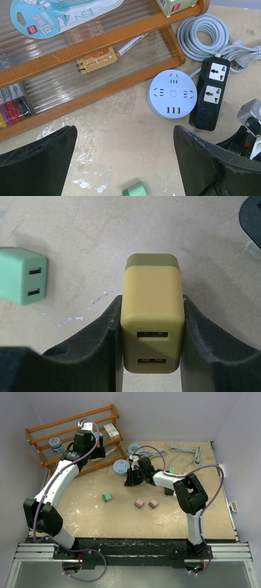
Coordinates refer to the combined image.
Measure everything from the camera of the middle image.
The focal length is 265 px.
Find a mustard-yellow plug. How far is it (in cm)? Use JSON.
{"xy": [151, 311], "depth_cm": 11.2}
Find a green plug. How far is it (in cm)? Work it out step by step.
Location: (16, 274)
Edge pixels: (14, 302), (18, 248)
Span in the image = √((18 − 14)² + (302 − 248)²) = 54 px
Physical span ≈ 4.5 cm
Depth = focal length × physical span ÷ span in the image = 265 × 4.5 ÷ 54 = 22.1 cm
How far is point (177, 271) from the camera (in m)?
0.13
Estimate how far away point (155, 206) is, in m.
0.17
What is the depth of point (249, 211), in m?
0.12
